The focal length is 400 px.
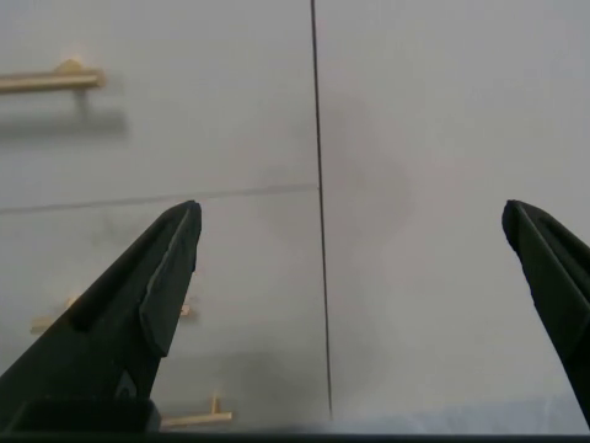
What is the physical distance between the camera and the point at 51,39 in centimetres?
26.9

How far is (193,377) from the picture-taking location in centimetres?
58.7

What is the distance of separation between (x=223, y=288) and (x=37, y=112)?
9.68 inches

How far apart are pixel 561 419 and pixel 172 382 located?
666mm

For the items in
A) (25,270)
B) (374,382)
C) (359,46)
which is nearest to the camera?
(359,46)

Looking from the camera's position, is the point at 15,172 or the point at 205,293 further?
the point at 205,293

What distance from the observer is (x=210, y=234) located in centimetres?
40.3

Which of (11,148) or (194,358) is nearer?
(11,148)

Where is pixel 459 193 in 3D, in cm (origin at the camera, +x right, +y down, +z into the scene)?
(16.9, -2.9, 40.0)

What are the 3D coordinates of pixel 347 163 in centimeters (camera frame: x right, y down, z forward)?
(4.8, -5.3, 36.1)

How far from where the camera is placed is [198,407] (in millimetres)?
646

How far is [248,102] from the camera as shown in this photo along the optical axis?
1.024 feet

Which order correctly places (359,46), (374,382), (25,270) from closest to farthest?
(359,46), (25,270), (374,382)

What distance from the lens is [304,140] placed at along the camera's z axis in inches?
13.40

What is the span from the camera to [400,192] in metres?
0.391

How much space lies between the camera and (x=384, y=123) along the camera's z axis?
33.6 centimetres

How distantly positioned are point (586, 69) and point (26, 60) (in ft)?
1.399

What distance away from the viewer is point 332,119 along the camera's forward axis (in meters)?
0.329

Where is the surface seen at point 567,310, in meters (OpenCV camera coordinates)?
(0.063, 0.021, 0.087)

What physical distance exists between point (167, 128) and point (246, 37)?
0.312ft

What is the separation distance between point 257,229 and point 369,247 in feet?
0.419

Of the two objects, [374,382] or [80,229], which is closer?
[80,229]

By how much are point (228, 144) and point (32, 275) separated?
9.75 inches
